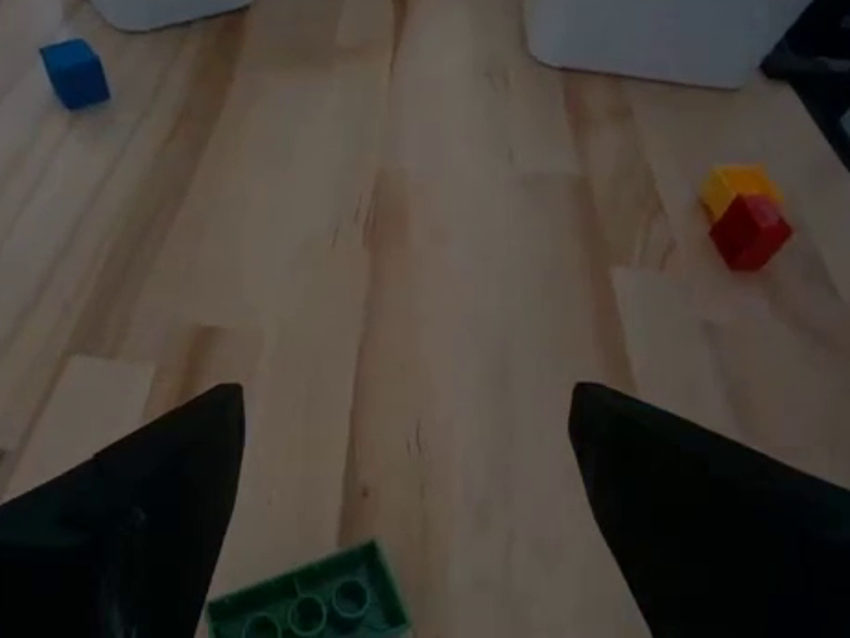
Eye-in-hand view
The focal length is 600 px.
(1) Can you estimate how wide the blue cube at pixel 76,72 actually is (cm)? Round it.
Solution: Looks like 3 cm.
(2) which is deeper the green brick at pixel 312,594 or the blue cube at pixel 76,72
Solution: Probably the blue cube.
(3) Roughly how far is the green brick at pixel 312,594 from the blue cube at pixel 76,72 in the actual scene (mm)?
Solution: About 346 mm apart.
